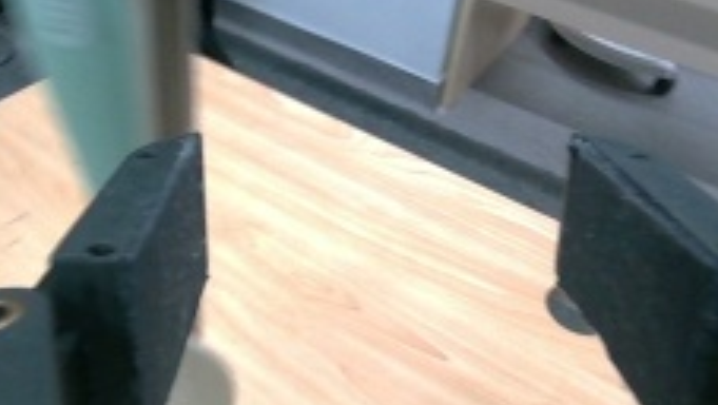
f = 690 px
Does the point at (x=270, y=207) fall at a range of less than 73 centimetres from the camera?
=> yes
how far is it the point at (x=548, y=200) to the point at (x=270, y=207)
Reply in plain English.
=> Just about 105.1 centimetres.
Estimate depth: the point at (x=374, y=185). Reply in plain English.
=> Close to 61.5 centimetres.
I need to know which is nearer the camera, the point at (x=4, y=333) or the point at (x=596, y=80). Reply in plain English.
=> Should be the point at (x=4, y=333).
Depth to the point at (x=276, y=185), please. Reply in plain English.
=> The camera is 60.1 centimetres from the point at (x=276, y=185).
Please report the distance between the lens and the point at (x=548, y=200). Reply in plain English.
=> Depth: 151.3 centimetres.
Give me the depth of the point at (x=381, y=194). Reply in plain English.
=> The point at (x=381, y=194) sits about 60.6 centimetres away.
